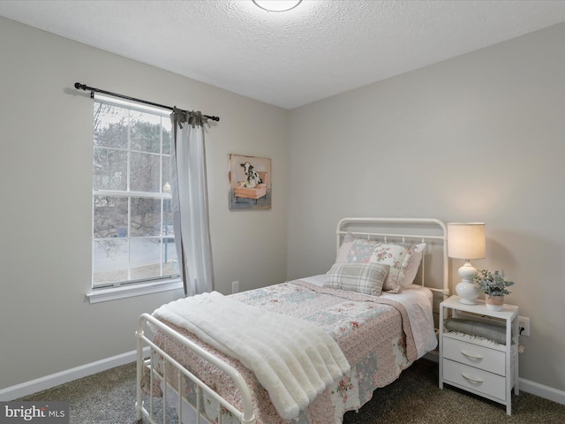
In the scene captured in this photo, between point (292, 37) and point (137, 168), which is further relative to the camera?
point (137, 168)

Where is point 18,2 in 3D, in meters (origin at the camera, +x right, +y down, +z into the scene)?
(-1.59, -1.27, 1.91)

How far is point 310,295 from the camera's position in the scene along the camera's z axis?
91.4 inches

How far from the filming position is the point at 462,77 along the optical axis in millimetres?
2518

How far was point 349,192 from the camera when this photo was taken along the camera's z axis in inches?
128

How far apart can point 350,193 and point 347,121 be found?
753mm

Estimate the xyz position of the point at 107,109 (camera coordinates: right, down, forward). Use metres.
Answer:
(-1.42, -0.82, 2.55)

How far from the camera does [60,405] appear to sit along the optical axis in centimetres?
201

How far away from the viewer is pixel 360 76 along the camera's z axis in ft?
9.57

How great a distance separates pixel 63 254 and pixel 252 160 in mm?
1923

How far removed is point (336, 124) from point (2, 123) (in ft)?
9.05

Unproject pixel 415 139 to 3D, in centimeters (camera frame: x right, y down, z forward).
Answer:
(117, -64, 279)

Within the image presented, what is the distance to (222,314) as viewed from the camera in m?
1.72

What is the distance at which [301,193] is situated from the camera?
3.73 meters

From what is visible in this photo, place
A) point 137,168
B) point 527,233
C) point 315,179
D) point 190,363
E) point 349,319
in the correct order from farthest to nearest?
point 315,179
point 137,168
point 527,233
point 349,319
point 190,363

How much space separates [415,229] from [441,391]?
124 centimetres

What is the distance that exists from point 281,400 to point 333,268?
151 cm

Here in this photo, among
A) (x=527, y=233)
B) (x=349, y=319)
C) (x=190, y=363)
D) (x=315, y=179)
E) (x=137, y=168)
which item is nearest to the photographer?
(x=190, y=363)

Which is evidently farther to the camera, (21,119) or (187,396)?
(21,119)

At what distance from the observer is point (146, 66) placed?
8.80ft

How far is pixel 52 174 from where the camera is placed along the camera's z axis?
2.24 metres

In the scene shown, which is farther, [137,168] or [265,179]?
[265,179]

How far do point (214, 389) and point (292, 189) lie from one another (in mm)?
2740
